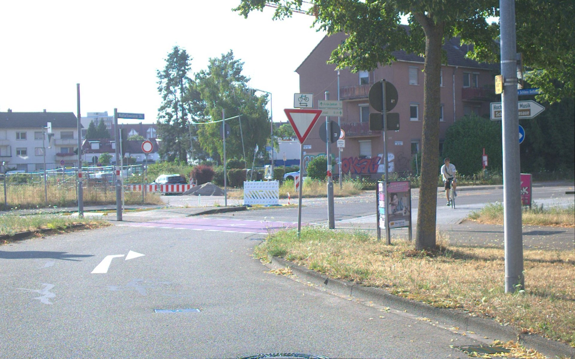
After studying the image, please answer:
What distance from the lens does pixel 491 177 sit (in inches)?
2609

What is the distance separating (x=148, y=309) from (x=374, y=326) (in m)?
2.86

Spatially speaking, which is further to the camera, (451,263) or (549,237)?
(549,237)

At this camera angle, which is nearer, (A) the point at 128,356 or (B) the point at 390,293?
(A) the point at 128,356

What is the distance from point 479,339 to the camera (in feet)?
30.3

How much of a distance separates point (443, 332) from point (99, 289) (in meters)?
5.55

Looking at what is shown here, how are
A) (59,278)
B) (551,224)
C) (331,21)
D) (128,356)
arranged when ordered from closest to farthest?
(128,356) < (59,278) < (331,21) < (551,224)

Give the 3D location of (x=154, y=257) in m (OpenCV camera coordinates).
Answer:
(-2.38, 1.48, 18.74)

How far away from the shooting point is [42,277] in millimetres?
15286

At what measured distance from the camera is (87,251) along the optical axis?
2060 centimetres

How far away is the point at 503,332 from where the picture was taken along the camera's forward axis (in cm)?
896

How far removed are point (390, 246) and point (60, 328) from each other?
33.0ft

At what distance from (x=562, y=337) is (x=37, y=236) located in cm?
1846

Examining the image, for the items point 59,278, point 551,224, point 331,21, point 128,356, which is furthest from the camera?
point 551,224

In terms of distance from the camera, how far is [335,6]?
17.5 metres

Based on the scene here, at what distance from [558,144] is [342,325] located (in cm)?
7067

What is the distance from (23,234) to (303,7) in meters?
9.37

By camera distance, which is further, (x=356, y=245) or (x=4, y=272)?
(x=356, y=245)

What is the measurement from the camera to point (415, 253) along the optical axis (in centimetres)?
1686

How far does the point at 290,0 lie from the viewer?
18090 mm

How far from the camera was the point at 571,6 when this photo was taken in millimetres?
13349

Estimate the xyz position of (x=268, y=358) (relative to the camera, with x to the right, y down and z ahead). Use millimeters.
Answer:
(-144, 1497, 8441)

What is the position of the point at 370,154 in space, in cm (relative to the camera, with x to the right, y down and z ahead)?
(651, -160, 7856)
